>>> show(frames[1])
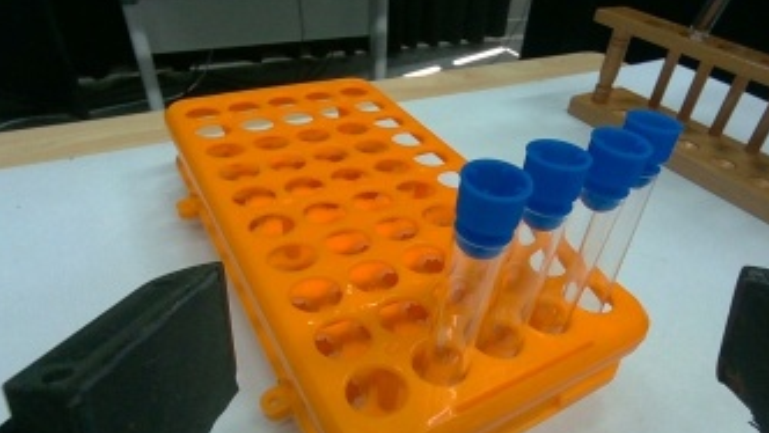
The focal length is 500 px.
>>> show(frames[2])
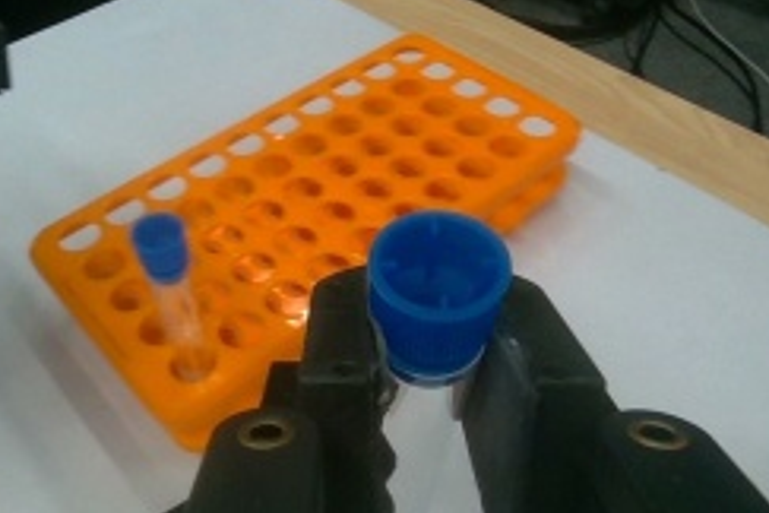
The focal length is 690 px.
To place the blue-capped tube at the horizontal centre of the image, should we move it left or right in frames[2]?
right
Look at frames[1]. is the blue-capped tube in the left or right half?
right
